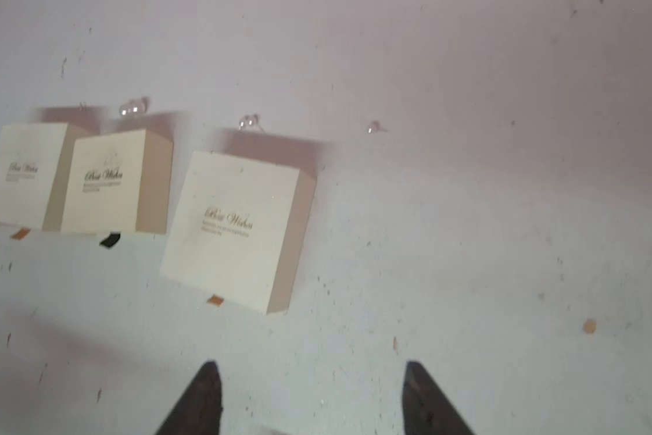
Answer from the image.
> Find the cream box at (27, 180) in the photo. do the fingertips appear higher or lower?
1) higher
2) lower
2
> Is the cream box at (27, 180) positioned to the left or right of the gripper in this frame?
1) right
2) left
2
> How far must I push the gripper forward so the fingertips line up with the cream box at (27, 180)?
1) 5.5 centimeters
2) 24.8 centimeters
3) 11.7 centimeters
2
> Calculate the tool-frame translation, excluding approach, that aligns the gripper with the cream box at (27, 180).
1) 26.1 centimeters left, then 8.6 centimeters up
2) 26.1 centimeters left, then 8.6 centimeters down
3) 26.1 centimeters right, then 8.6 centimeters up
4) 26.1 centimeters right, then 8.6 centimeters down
2
